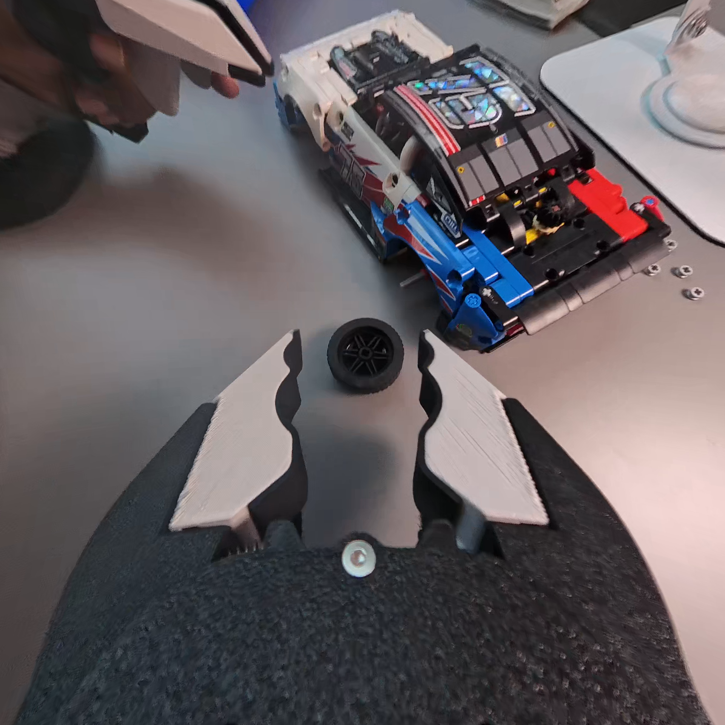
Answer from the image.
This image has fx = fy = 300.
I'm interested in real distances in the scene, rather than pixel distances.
If I drew a straight line from the spot at pixel <350, 0> to the spot at pixel <570, 632>, how long would it be? No need to be exact. Answer: approx. 0.50m
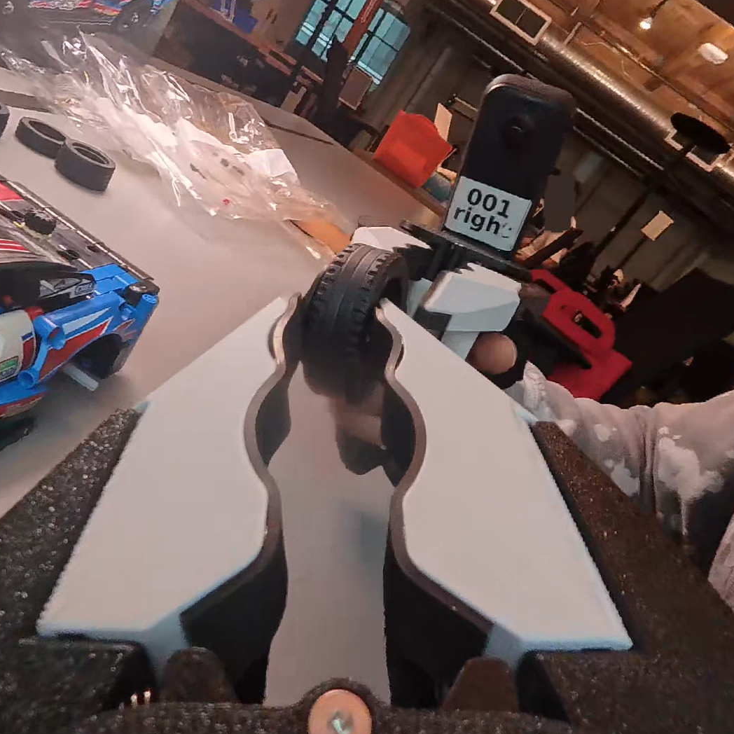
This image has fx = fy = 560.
If I drew a straight line from the spot at pixel <52, 286> to the spot at pixel <505, 515>, how long would it be? No need to be exact. Answer: approx. 0.21m
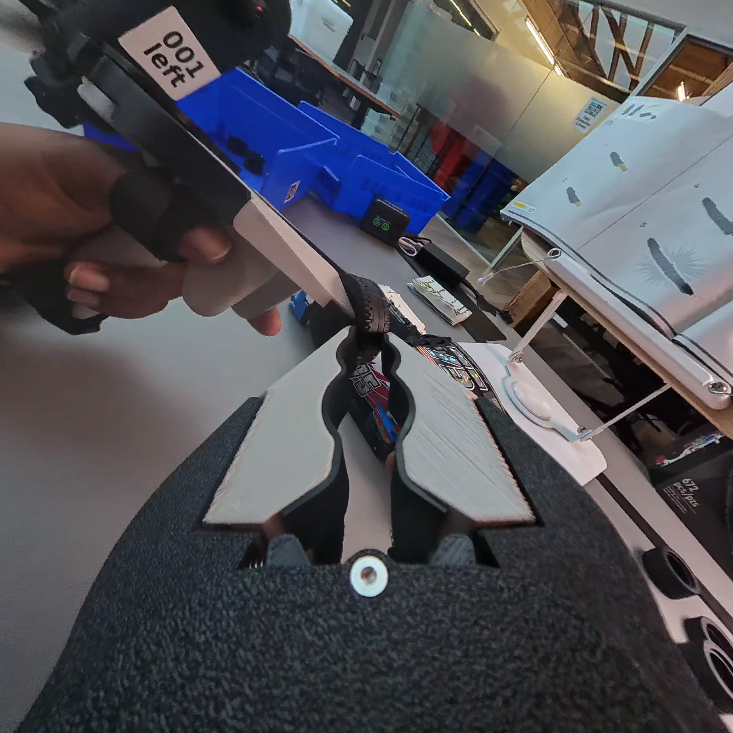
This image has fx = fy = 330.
If I drew a straight line from the spot at pixel <729, 1> to the spot at pixel <447, 146>, how long would it be? No need to be exact. Answer: approx. 2.72m
